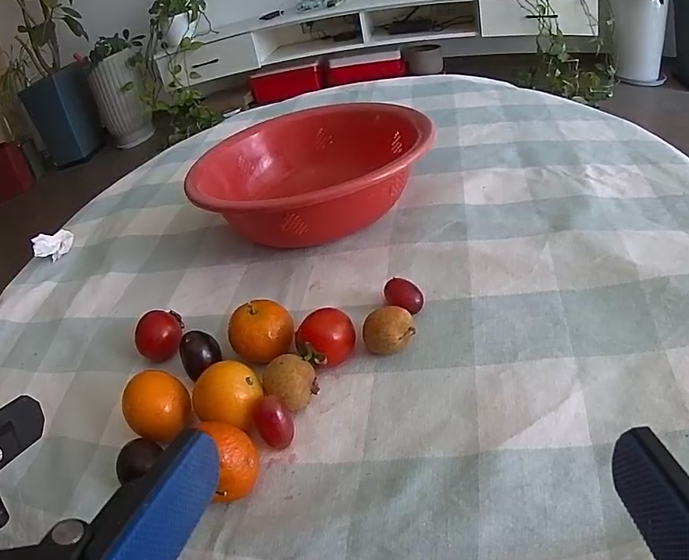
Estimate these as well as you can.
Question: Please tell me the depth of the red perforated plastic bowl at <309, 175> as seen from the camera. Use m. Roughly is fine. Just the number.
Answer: 0.44

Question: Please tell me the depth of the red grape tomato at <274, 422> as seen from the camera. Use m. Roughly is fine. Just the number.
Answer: 0.22

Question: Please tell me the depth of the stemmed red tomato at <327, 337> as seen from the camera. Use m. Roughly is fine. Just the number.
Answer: 0.25

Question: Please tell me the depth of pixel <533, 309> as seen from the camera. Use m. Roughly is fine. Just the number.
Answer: 0.26

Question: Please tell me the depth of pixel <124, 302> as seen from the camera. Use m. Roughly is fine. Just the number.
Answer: 0.35

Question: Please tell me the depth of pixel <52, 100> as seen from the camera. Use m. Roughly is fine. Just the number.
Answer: 2.09

